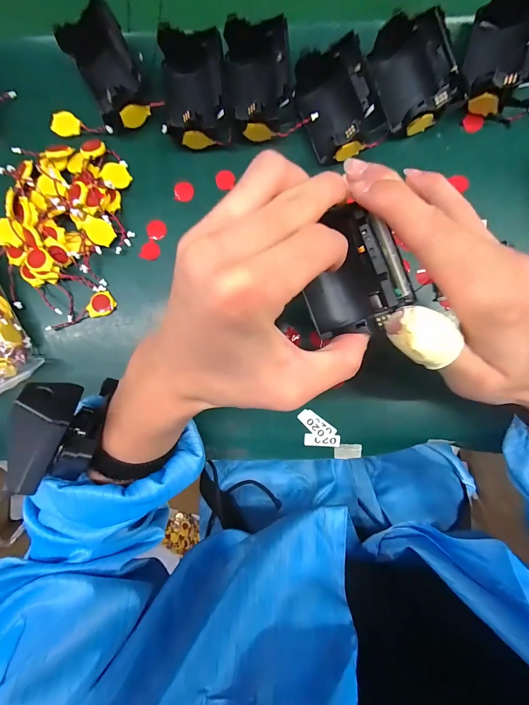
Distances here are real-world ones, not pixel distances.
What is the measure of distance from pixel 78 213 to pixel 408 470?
46.6 cm

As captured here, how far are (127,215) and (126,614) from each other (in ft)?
0.98

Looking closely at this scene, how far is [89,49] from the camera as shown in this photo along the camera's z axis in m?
0.24

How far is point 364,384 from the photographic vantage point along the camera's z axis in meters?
0.26

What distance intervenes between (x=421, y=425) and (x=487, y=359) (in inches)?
4.61

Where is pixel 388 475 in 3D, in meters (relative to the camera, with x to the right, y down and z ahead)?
(0.164, 0.163, 0.408)

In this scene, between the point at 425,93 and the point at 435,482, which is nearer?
the point at 425,93

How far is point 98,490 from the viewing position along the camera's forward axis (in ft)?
0.62

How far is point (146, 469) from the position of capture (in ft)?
0.68

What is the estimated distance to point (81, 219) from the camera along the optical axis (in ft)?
0.80

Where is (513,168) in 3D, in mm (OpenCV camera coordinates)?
(211, -156, 260)

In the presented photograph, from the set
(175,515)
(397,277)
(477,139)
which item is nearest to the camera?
(397,277)

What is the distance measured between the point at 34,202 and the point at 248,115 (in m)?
0.19

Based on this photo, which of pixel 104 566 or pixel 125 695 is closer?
pixel 125 695

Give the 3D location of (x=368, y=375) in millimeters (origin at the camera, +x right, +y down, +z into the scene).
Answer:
(87, 19, 256)

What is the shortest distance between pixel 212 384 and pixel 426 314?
0.11 meters

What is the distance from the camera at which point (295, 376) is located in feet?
0.46

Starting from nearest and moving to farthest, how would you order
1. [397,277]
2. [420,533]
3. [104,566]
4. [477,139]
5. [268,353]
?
[268,353], [397,277], [104,566], [477,139], [420,533]

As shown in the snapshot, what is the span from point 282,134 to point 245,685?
377 millimetres

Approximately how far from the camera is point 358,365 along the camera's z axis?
0.515 feet

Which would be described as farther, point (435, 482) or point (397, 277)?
point (435, 482)

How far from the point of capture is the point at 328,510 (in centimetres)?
30.7

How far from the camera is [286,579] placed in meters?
0.24
